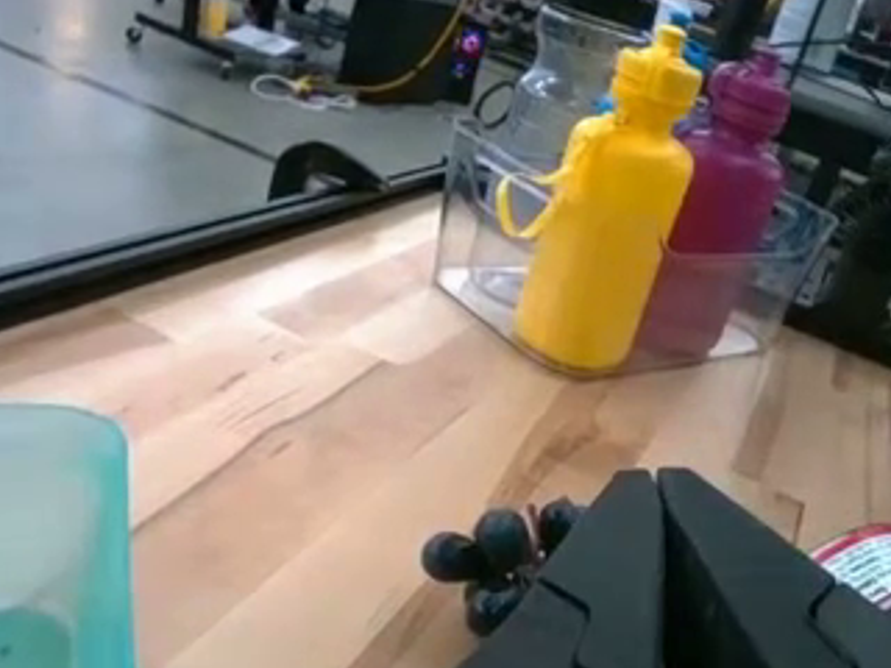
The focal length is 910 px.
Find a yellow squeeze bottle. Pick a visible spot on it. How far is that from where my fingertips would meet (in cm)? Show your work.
Where the fingertips would meet: pixel (659, 502), depth ≈ 11.0 cm
Yellow squeeze bottle: pixel (602, 226), depth ≈ 49.5 cm
Ahead = object depth - fingertip depth = 49.5 - 11.0 = 38.5 cm
Right of the fingertips ≈ 0.5 cm
Down from the fingertips ≈ -8.4 cm
Total distance = sqrt(ahead^2 + right^2 + down^2) = sqrt(38.5^2 + 0.5^2 + (-8.4)^2) = 39.4 cm
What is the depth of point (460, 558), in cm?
30.6
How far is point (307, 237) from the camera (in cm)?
58.2
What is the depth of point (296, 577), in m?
0.312
